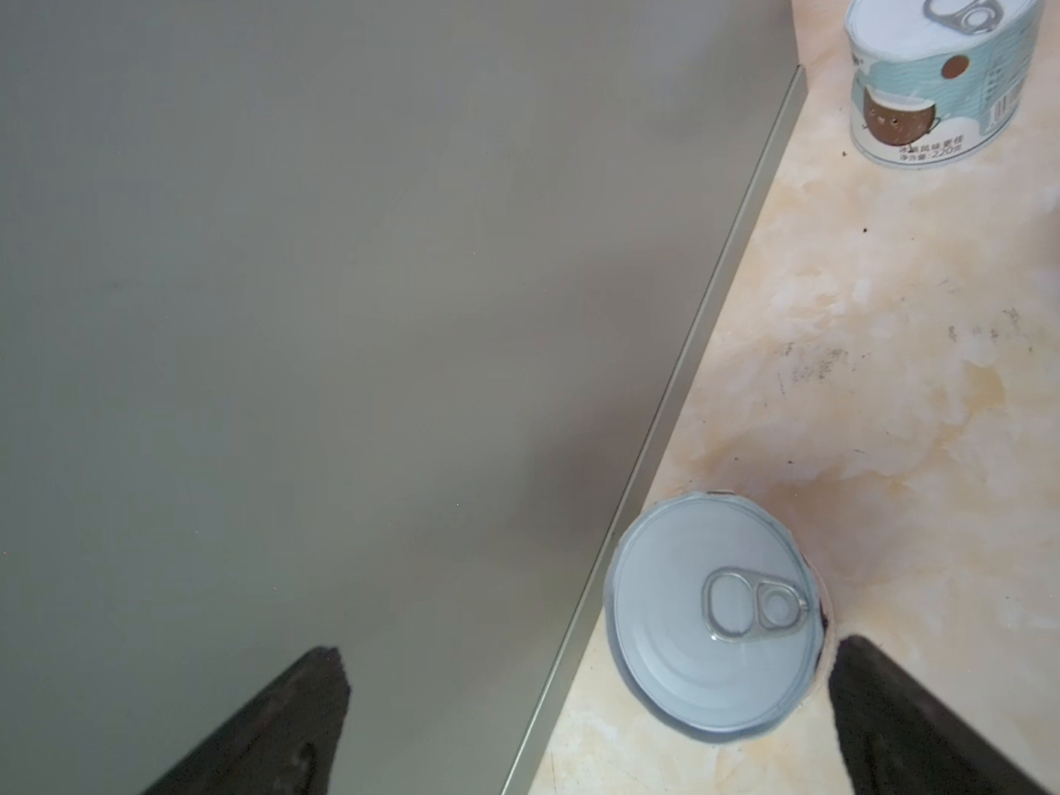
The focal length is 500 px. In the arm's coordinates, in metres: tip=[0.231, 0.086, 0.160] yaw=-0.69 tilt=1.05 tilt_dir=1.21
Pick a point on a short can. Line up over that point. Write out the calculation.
Short can: at (716, 614)
Going straight down, the gripper lands at: (715, 668)
Offset right in the image ~ 0.002 m
Offset up in the image ~ 0.015 m
Image right, in the arm's axes = (cos(yaw), sin(yaw)) = (cos(-0.69), sin(-0.69)) = (0.771, -0.637)
Image up, in the arm's axes = (-sin(yaw), cos(yaw)) = (0.637, 0.771)
Move = offset right * image right + offset up * image up = 0.002 * (0.771, -0.637) + 0.015 * (0.637, 0.771) = (0.011, 0.010) m
New position = tip + move = (0.231, 0.086) + (0.011, 0.010) = (0.242, 0.096) m
Distance to move = sqrt(0.011**2 + 0.010**2) = 0.015 m
Lined up to begin with (within 0.02 m)? 0.015 < 0.02, so yes
